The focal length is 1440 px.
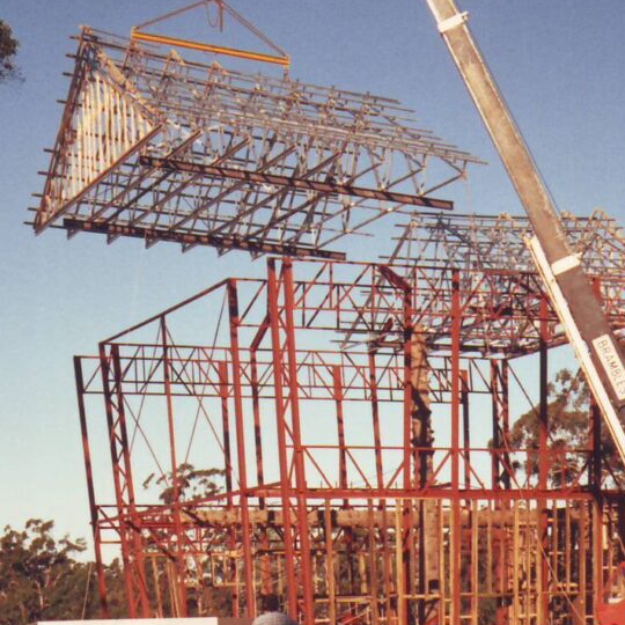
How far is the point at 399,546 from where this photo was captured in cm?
3201

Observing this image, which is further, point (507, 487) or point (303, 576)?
point (507, 487)

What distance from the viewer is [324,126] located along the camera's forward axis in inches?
1165

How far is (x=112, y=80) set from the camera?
28470 millimetres

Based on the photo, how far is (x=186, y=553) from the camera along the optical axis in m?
35.8

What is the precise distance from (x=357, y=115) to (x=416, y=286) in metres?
5.52

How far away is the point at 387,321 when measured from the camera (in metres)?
35.8

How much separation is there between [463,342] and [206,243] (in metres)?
9.29

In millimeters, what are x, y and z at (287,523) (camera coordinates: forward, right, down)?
(29010, -502, 4264)

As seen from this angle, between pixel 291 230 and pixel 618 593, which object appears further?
pixel 291 230

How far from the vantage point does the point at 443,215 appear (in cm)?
3599

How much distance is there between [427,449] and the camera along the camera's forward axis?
108ft

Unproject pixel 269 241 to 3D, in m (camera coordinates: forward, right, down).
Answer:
(32.57, -0.98, -1.61)

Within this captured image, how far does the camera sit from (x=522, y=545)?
3729 cm

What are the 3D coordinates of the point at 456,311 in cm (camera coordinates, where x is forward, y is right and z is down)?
(3114, 312, -1)

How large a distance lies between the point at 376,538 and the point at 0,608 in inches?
1220

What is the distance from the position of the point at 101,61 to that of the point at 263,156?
3.75 m

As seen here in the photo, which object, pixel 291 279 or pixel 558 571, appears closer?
pixel 291 279

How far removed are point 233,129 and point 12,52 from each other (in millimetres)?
5832

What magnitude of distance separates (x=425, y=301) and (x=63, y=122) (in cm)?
1058

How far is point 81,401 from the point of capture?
37.3 metres
